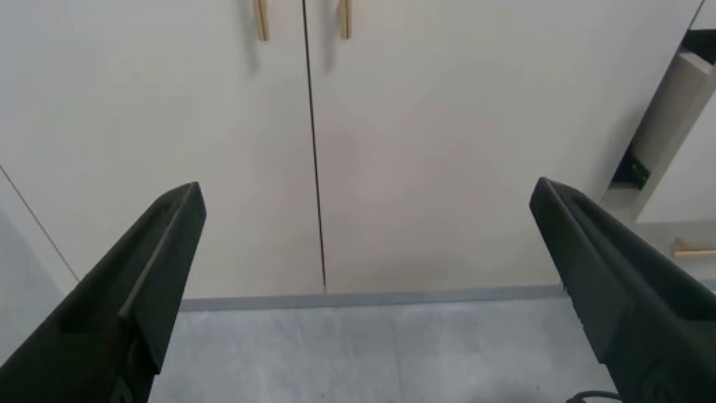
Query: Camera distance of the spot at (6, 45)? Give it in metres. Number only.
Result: 0.426
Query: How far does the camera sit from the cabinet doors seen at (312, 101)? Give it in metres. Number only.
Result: 0.499
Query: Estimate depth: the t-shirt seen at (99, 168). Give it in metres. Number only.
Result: Not in this picture
